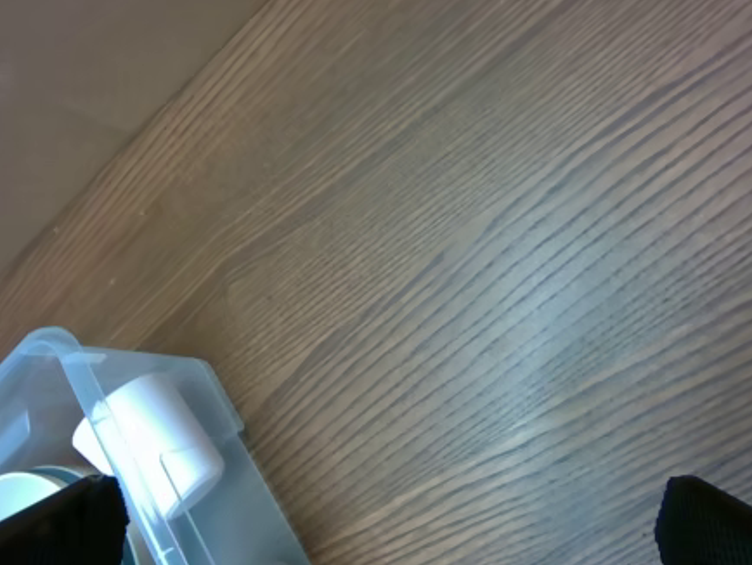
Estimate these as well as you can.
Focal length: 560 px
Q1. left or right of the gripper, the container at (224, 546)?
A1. left

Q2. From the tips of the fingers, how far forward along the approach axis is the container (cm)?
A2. 19.1

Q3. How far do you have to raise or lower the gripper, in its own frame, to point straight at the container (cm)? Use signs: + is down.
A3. 22.2

